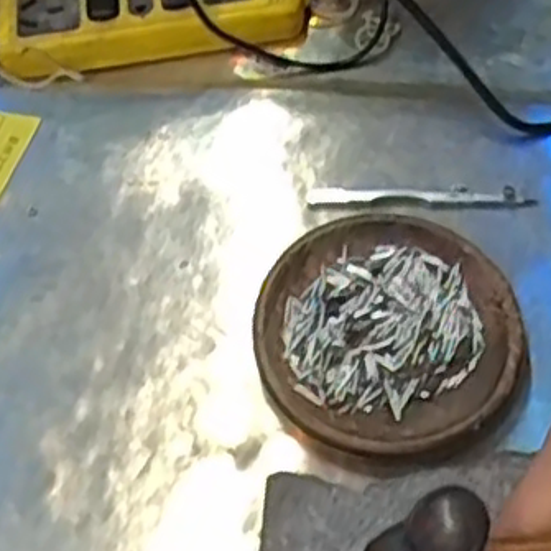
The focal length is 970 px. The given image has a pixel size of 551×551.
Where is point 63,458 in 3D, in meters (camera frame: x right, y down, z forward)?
(-0.090, 0.077, 0.421)

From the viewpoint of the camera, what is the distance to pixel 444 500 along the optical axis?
23.1 centimetres

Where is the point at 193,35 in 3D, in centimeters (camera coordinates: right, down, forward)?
(-4.6, -13.3, 52.9)

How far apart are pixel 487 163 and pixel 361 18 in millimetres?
140

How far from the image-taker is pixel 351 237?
45.3cm

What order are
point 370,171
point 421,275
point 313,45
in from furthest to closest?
point 313,45 > point 370,171 > point 421,275

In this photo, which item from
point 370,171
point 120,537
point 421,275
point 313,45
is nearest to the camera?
point 120,537

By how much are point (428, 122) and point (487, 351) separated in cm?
13.4

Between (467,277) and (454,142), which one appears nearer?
(467,277)

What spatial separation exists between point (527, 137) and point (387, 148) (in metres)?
0.070

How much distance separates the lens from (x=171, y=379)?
43.7 centimetres

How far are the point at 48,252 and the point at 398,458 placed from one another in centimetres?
19.7

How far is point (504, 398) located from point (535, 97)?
0.185 meters

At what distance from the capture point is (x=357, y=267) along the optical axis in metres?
0.449

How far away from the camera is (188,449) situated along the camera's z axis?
16.57 inches

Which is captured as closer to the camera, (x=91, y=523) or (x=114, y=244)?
(x=91, y=523)

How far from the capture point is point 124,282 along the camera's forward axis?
1.528 feet

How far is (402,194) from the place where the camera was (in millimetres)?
474

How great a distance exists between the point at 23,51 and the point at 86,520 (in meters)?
0.268

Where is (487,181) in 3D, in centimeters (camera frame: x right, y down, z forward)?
(10.4, -4.6, 47.4)

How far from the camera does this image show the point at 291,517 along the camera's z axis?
1.122 ft

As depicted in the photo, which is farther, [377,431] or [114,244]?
[114,244]

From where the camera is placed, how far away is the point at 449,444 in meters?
0.397
